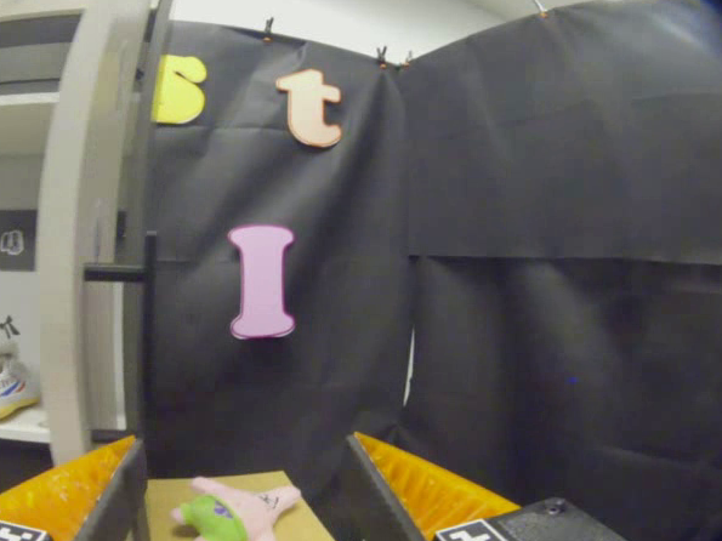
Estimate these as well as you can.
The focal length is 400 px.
**Question:** From the camera's point of view, is the spot at (328, 271) more than 2400 millimeters away?
**Answer:** no

**Question:** What depth does the camera see the spot at (249, 439) at (millimeters)? Digits only.
**Answer:** 918

**Question:** Is the spot at (233, 265) less than 400 millimeters away from where the picture was taken?
**Answer:** no

**Question:** From where this photo was taken, how far away is the spot at (176, 61) (millimeters)? Digits only.
**Answer:** 823

**Question:** what is distance between the spot at (534, 489) and the spot at (354, 56)
In millimeters, please. Digits only.
**Answer:** 1410

**Question:** Camera distance of the spot at (242, 100) (millimeters)? Digits only.
**Answer:** 925

**Question:** Looking at this photo, what's the depth of the spot at (534, 489) (millimeters)? Digits only.
**Answer:** 700

